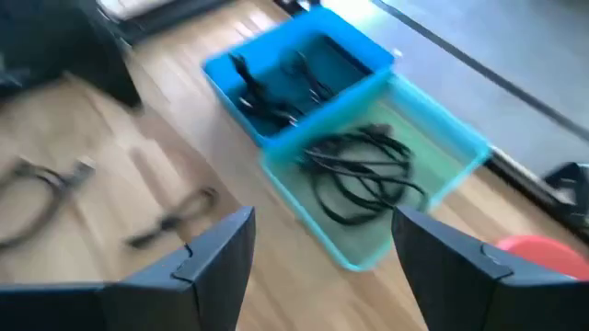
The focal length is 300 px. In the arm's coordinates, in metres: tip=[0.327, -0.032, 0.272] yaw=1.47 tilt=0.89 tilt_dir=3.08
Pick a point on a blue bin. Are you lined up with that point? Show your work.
Blue bin: pixel (451, 150)
Spot straight below the gripper: (320, 301)
Gap right in the image ≈ 0.202 m
Gap up in the image ≈ 0.206 m
Image right, in the arm's axes = (cos(yaw), sin(yaw)) = (cos(1.47), sin(1.47)) = (0.101, 0.995)
Image up, in the arm's axes = (-sin(yaw), cos(yaw)) = (-0.995, 0.101)
Move = gap right × image right + gap up × image up = 0.202 × (0.101, 0.995) + 0.206 × (-0.995, 0.101) = (-0.185, 0.222) m
New position = tip + move = (0.327, -0.032) + (-0.185, 0.222) = (0.142, 0.190) m
Distance to move = √((-0.185)² + 0.222²) = 0.289 m
Lined up (within 0.02 m)? 0.289 ≥ 0.02, so no
